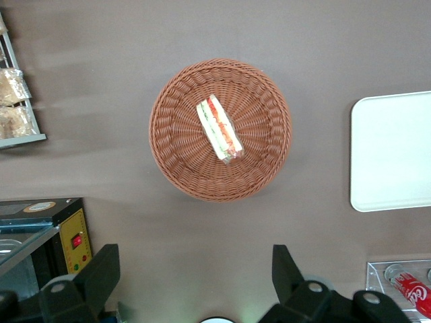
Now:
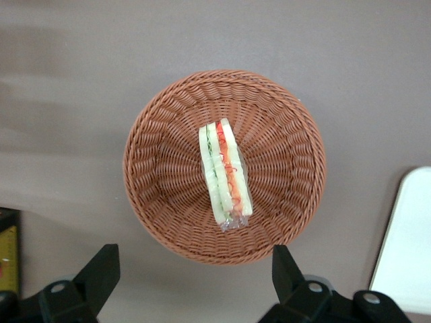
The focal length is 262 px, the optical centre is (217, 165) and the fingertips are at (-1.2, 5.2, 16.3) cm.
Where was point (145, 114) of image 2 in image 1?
[157, 103]
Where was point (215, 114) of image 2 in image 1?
[205, 94]
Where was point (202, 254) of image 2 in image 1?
[218, 196]
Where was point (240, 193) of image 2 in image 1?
[231, 138]
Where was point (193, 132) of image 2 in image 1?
[193, 110]
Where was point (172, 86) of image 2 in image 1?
[171, 80]
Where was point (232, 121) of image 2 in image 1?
[218, 96]
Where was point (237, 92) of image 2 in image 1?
[216, 75]
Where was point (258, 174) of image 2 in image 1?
[245, 130]
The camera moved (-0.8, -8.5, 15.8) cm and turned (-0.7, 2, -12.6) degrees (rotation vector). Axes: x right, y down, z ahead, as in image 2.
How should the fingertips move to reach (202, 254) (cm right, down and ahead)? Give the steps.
Match in image 1: (218, 196)
Lens distortion: small
Without the rotation = (218, 196) rotated by (0.7, -2, 12.6) degrees = (202, 191)
Disparity in y = 191 - 254 = -63 px
Pixels from centre = 191 - 165 = 26 px
Depth = (focal length · move down - pixels from centre · move ahead) / disparity = (262 · (-8.5) - 26 · 15.8) / (-63) = (-2227 - 410.8) / (-63) = -2637.8 / (-63) = 41.9 cm
Right of the camera ≈ -2.4 cm
Down from the camera ≈ 14.4 cm
Offset = (right, down, depth) - fingertips = (-2.4, 14.4, 41.9) - (-1.2, 5.2, 16.3) = (-1.2, 9.2, 25.6) cm
If I closed now, would that point be between the fingertips? no
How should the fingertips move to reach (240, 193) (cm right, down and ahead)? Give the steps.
Match in image 1: (231, 138)
Lens distortion: small
Without the rotation = (231, 138) rotated by (0.7, -2, 12.6) degrees = (228, 138)
Disparity in y = 138 - 193 = -55 px
Pixels from centre = 138 - 165 = -27 px
Depth = (focal length · move down - pixels from centre · move ahead) / disparity = (262 · (-8.5) - (-27) · 15.8) / (-55) = (-2227 - (-426.6)) / (-55) = -1800.4 / (-55) = 32.7 cm
Right of the camera = (x - centre x) · depth / focal length = (240 - 217) · 32.7 / 262 = 2.9 cm
Down from the camera = (y - centre y) · depth / focal length = (193 - 165) · 32.7 / 262 = 3.5 cm
Offset = (right, down, depth) - fingertips = (2.9, 3.5, 32.7) - (-1.2, 5.2, 16.3) = (4.1, -1.7, 16.4) cm
If I closed now, would that point be between the fingertips? no
